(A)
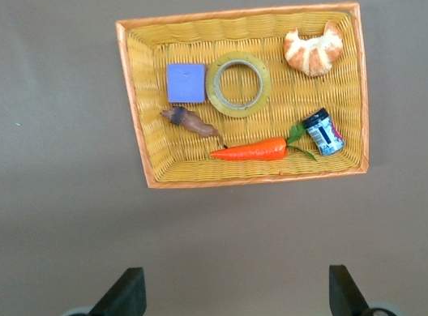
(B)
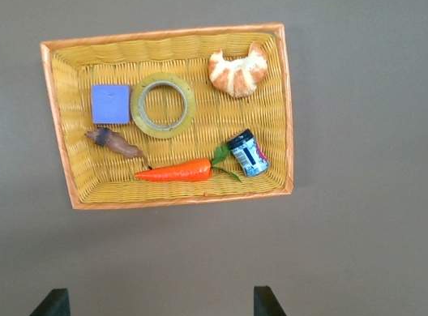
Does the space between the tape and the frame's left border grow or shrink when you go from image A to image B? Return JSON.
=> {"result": "shrink"}
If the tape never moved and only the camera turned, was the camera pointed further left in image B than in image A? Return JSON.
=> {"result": "no"}
